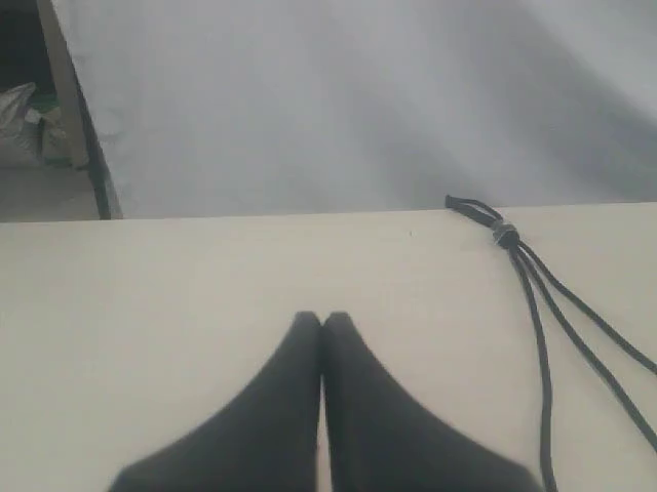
Which of the spot at (x=390, y=136) or the spot at (x=88, y=295) is the shorter distance from the camera?
(A) the spot at (x=390, y=136)
(B) the spot at (x=88, y=295)
-> (B) the spot at (x=88, y=295)
Check which of the spot at (x=528, y=318) and the dark frame post located at (x=93, y=144) is farther from the camera.
(A) the spot at (x=528, y=318)
(B) the dark frame post located at (x=93, y=144)
-> (B) the dark frame post located at (x=93, y=144)
Say which is nearer to the lens: the spot at (x=29, y=455) or the spot at (x=75, y=358).
(A) the spot at (x=29, y=455)
(B) the spot at (x=75, y=358)
-> (A) the spot at (x=29, y=455)
Camera distance of the spot at (x=542, y=216)?
(A) 104.4cm
(B) 68.3cm
-> (B) 68.3cm
How far away from the viewer does the spot at (x=89, y=103) sit?
(A) 75.9cm
(B) 155.8cm
-> (A) 75.9cm
How far apart are the dark frame post located at (x=93, y=144) and the spot at (x=75, y=358) in real space, point to point?
(A) 52.4cm
(B) 98.2cm
(C) 27.9cm
-> (A) 52.4cm
